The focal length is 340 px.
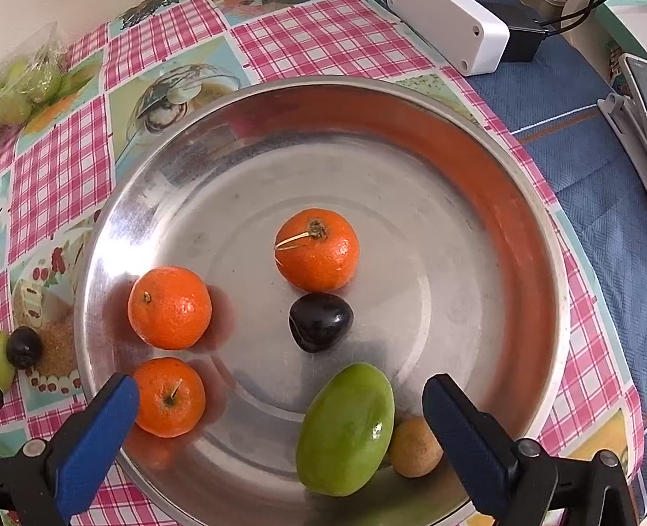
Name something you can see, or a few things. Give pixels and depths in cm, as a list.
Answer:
- steel plate [532,211]: 13.1 cm
- dark plum [320,315]: 13.2 cm
- small brownish fruit [416,448]: 11.5 cm
- green mango [346,438]: 10.9 cm

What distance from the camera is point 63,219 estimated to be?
0.611ft

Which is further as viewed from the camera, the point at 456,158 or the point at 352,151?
the point at 352,151

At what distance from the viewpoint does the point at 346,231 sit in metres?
0.139

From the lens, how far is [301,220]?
13.8 centimetres

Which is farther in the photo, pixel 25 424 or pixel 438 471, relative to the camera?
pixel 25 424

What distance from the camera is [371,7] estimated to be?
23.0cm

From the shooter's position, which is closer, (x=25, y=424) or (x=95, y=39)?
(x=25, y=424)

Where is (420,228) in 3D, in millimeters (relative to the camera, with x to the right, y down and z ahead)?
(49, -18, 165)

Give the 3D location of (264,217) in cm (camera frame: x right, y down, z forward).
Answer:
(-3.1, -2.4, 17.3)

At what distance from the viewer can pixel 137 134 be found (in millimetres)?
202

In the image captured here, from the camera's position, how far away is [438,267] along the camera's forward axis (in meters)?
0.159

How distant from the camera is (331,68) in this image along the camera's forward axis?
20.7 cm

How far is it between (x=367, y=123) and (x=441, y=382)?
5.33 inches

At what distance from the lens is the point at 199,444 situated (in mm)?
135

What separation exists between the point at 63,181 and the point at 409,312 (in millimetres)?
259

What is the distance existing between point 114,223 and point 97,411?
0.111 metres

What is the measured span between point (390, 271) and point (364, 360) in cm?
4.4
